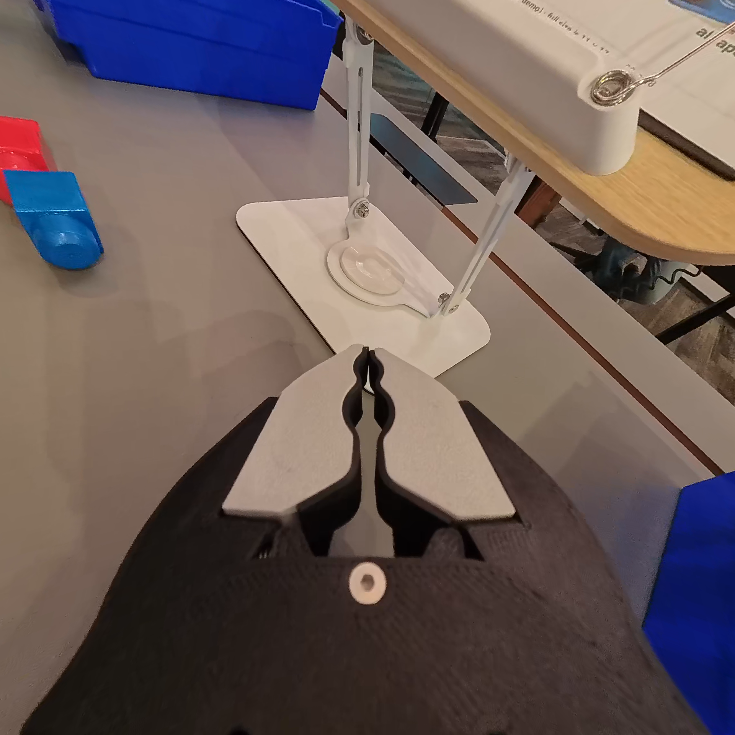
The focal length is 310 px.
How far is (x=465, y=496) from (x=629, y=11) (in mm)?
185

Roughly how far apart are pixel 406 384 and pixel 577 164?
0.346 feet

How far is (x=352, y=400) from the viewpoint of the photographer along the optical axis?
0.323 ft

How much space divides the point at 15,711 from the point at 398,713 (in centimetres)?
15.3

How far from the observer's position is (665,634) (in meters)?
0.176

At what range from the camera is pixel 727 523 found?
207mm

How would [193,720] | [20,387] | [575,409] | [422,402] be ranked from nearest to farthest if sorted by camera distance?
[193,720], [422,402], [20,387], [575,409]

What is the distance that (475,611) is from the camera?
47 millimetres

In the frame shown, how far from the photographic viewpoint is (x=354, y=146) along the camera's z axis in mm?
252

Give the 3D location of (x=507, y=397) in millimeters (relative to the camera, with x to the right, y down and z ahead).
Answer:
(121, 26, 266)

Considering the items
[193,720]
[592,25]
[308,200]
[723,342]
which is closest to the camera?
[193,720]

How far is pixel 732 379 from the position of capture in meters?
2.452

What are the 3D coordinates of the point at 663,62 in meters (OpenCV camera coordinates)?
(0.106, -0.109, 0.110)

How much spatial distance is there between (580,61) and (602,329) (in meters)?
0.382

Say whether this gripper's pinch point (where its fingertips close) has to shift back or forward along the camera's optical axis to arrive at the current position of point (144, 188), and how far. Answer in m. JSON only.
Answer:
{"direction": "forward", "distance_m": 0.108}

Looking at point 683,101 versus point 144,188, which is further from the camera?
point 144,188

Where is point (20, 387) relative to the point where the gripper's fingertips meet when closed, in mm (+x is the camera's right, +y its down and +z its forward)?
(-170, 17, 6)

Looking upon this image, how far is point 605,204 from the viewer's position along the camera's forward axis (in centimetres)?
11.2

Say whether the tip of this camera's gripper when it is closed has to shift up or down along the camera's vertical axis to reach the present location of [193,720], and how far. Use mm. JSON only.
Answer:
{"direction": "down", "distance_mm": 51}

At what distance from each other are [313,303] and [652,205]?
0.197 m

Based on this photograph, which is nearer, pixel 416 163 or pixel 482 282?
pixel 482 282

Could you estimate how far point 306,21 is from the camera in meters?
0.361

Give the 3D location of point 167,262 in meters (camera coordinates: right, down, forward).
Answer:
(-0.143, -0.076, 0.221)

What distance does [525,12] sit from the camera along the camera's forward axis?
0.105m

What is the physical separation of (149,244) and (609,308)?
21.60 inches

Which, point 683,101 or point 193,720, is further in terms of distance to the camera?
point 683,101

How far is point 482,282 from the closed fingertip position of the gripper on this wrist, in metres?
0.265
